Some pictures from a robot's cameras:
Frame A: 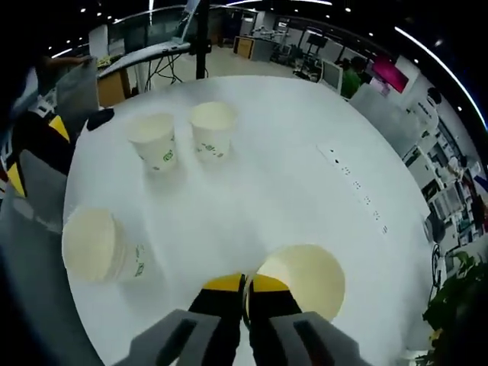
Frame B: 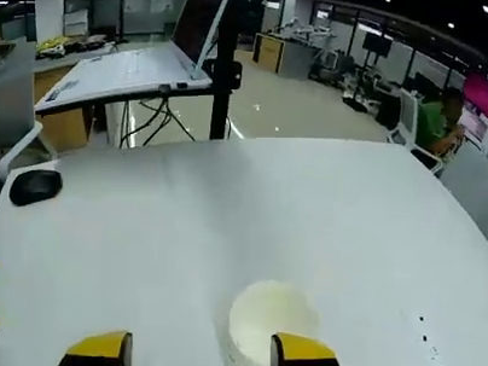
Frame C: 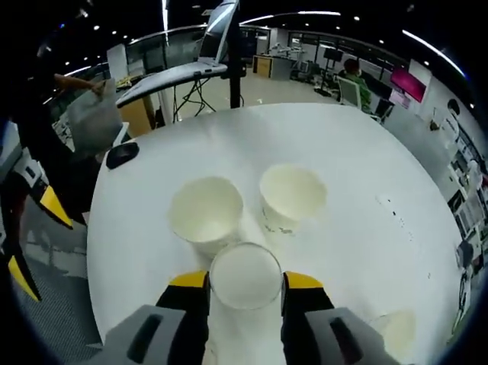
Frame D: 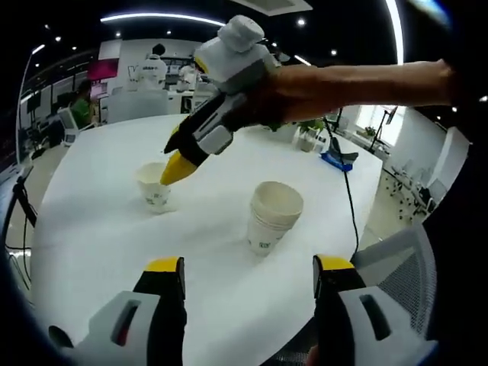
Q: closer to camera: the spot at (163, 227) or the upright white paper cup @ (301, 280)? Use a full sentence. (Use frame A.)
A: In the comparison between the spot at (163, 227) and the upright white paper cup @ (301, 280), the closer to the camera is the upright white paper cup @ (301, 280).
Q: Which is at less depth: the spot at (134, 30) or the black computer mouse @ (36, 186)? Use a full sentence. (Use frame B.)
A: Between the spot at (134, 30) and the black computer mouse @ (36, 186), the one more in the foreground is the black computer mouse @ (36, 186).
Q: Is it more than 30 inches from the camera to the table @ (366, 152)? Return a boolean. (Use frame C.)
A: false
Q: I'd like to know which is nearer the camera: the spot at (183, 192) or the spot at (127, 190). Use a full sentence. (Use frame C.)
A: Comparing the spot at (183, 192) and the spot at (127, 190), the smaller distance from the camera belongs to the spot at (183, 192).
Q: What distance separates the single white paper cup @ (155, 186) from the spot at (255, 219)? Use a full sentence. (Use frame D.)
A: The straight-line distance between the single white paper cup @ (155, 186) and the spot at (255, 219) is 6.8 inches.
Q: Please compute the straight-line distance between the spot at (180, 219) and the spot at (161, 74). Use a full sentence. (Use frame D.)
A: As the crow flies, the spot at (180, 219) to the spot at (161, 74) is 91.0 inches.
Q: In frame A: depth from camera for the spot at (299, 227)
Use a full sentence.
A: The camera sees the spot at (299, 227) at a depth of 9.0 inches.
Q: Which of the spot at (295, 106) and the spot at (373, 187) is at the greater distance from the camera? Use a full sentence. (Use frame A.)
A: For the spot at (295, 106) versus the spot at (373, 187), the deeper object is the spot at (295, 106).
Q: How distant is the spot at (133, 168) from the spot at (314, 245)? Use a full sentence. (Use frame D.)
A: Going straight from the spot at (314, 245) to the spot at (133, 168) covers 20.3 inches.
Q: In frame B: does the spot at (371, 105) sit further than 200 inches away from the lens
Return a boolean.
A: false
